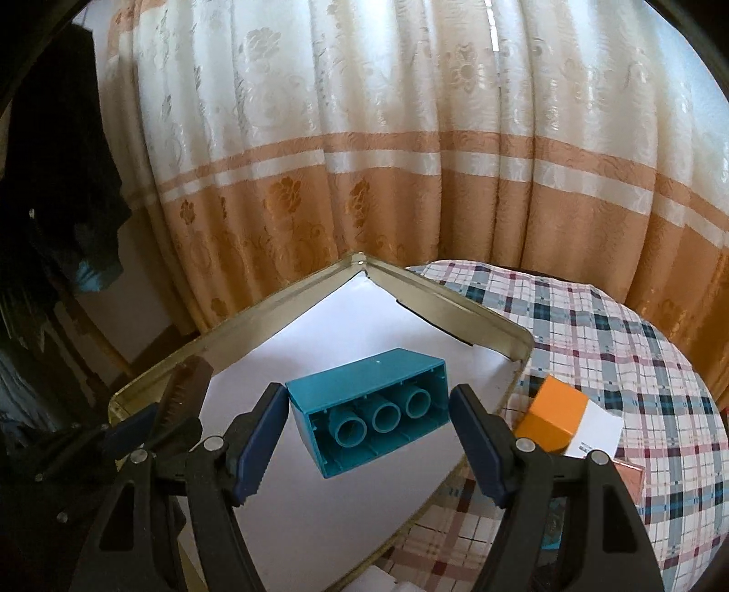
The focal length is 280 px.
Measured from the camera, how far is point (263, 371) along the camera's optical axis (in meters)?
0.226

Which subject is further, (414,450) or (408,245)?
(408,245)

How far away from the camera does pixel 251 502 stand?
14.0cm

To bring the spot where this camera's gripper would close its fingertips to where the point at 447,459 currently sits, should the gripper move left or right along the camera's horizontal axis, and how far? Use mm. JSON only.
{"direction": "right", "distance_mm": 52}

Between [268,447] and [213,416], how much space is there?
0.142 meters

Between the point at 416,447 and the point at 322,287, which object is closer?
the point at 416,447

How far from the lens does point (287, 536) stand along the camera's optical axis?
12.5 centimetres

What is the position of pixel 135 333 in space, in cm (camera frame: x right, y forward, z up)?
(-110.5, 98.7, -9.3)

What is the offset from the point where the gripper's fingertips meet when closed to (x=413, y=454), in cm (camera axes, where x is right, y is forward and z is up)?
(2.9, 4.0, -5.8)

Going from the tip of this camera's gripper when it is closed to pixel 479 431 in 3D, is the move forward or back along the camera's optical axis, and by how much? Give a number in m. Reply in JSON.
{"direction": "back", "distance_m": 0.047}

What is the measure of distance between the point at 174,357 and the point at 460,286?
302 millimetres

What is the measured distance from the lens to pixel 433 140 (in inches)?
12.76

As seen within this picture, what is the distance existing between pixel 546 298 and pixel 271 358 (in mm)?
304

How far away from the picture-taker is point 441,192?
0.376 m

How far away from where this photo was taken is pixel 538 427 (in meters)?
0.150

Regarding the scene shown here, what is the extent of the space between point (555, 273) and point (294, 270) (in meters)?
0.521

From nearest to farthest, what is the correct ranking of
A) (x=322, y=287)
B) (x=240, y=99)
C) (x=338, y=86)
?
1. (x=322, y=287)
2. (x=338, y=86)
3. (x=240, y=99)

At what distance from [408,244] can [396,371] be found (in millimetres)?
393

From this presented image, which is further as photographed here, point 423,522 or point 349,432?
point 423,522

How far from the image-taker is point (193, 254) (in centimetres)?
74.8

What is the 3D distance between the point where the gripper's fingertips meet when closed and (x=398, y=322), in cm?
14.2

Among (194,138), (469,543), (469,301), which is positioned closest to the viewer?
(469,543)

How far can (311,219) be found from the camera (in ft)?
1.874

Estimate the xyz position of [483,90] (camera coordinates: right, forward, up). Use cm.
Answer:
(15.1, 25.7, 29.3)

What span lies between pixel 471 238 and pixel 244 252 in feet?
1.741

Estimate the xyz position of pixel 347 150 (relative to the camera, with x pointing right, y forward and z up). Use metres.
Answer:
(-0.030, 0.370, 0.247)

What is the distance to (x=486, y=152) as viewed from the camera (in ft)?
1.017
